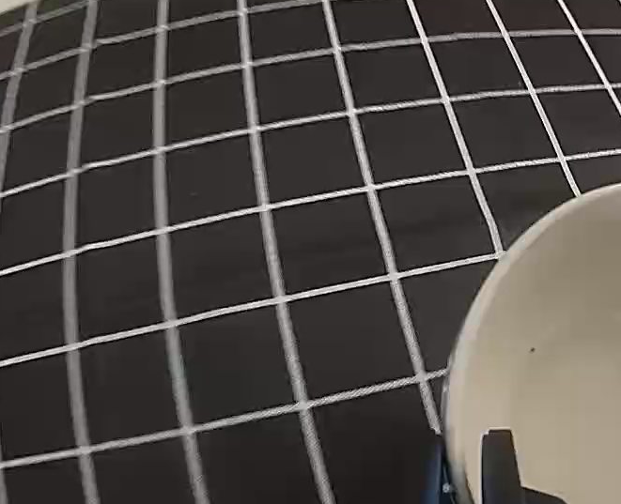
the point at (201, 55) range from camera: 317 millimeters
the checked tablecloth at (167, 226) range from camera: 271 millimeters
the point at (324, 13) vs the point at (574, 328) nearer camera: The point at (574, 328)
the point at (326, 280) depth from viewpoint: 255 millimeters
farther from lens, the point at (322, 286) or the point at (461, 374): The point at (322, 286)
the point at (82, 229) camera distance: 274 millimeters
